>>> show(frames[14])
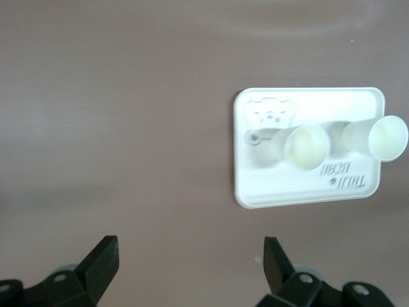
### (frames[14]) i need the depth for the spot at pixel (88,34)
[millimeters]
395

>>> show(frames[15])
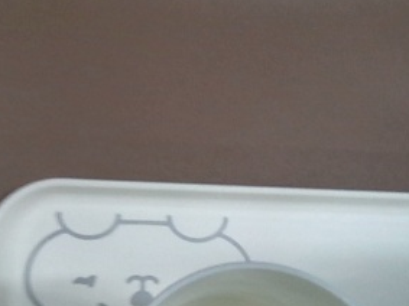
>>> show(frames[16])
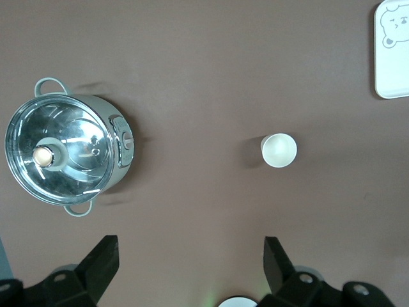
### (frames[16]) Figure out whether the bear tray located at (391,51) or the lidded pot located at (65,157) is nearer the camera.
lidded pot

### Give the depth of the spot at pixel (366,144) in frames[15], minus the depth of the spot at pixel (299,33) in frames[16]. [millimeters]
-295

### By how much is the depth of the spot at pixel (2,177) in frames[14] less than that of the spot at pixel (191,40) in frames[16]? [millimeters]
198

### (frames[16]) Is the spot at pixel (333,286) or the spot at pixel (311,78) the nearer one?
spot at pixel (311,78)

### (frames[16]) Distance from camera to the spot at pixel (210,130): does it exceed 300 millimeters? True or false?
True.

